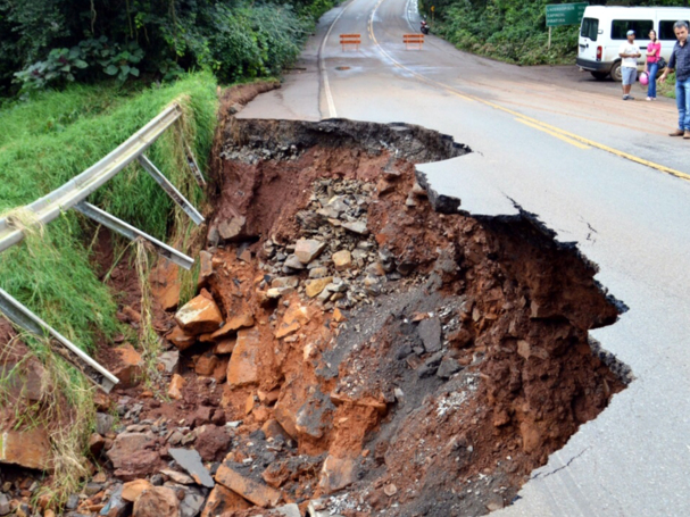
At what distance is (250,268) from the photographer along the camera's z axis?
29.4ft

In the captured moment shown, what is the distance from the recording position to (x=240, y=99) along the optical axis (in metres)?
13.6

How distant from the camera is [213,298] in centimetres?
851

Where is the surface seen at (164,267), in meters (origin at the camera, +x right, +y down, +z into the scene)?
(-2.24, 0.11, 8.88)

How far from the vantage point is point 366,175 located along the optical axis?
9.60 m

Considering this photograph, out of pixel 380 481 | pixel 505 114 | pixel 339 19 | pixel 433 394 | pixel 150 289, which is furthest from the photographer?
pixel 339 19

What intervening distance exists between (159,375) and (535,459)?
4.50m

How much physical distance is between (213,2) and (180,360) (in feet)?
37.9

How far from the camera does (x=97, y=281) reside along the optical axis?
7963 mm

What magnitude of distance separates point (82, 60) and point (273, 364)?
873cm

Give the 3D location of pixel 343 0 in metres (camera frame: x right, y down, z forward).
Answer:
(-0.13, -21.79, 61.28)

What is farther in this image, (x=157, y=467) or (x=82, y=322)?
(x=82, y=322)

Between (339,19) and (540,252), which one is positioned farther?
(339,19)

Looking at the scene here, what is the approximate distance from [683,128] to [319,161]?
17.2 ft

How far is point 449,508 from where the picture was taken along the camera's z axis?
369 centimetres

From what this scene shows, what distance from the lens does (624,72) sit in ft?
55.2

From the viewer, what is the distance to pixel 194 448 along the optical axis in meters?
6.44

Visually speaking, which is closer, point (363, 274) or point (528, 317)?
point (528, 317)

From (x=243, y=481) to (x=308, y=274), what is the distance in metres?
3.21

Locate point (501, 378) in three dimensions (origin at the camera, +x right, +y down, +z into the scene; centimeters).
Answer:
(103, 80, 486)

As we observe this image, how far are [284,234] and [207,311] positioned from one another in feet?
5.32

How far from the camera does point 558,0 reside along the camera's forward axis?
31.5m

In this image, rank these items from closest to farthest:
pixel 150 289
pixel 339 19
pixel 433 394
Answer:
pixel 433 394, pixel 150 289, pixel 339 19
